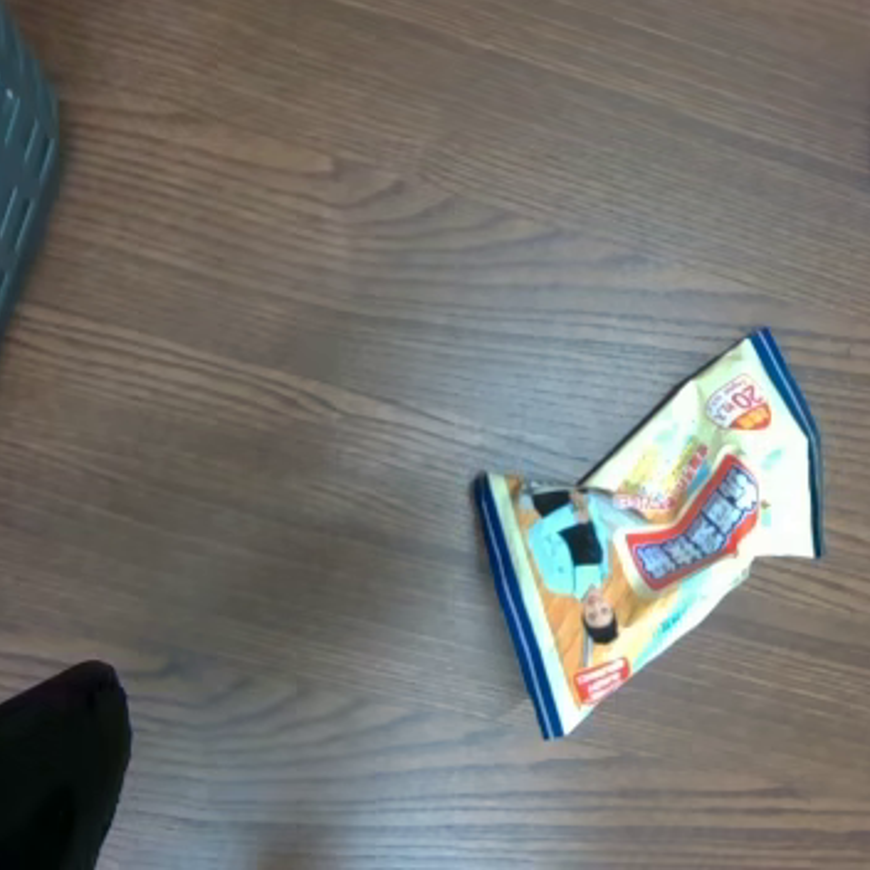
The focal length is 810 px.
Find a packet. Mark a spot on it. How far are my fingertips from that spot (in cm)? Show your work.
Where the fingertips would meet: at (529, 711), depth ≈ 9.5 cm
Packet: at (624, 549), depth ≈ 42.1 cm
Forward = object depth - fingertip depth = 42.1 - 9.5 = 32.6 cm
Right of the fingertips ≈ 4.6 cm
Down from the fingertips ≈ 3.0 cm
Total distance = √(forward² + right² + down²) = √(32.6² + 4.6² + 3.0²) = 33.1 cm
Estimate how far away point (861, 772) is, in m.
0.487
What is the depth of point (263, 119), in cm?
43.8
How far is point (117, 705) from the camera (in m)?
0.094
